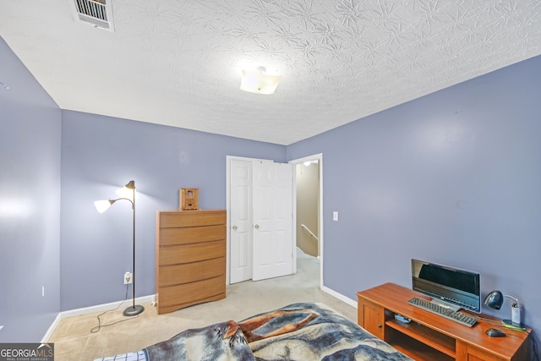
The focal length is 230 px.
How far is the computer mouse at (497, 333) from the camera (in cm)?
156.0
